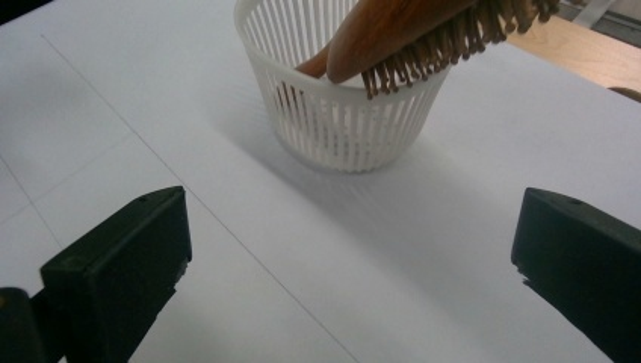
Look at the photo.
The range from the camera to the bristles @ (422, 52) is 5.1 inches.
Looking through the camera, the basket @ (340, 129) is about 7.9 inches away.
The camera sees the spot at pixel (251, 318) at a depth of 8.1 inches.
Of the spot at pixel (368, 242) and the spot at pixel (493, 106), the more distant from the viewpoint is the spot at pixel (493, 106).
